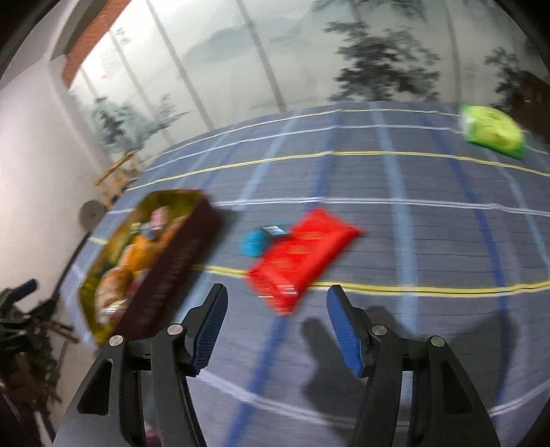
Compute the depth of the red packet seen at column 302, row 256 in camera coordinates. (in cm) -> 18.7 cm.
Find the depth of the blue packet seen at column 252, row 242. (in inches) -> 8.1 in.
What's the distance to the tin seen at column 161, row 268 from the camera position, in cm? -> 19.8 cm.
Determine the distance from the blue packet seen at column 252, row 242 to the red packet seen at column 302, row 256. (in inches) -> 2.0 in.
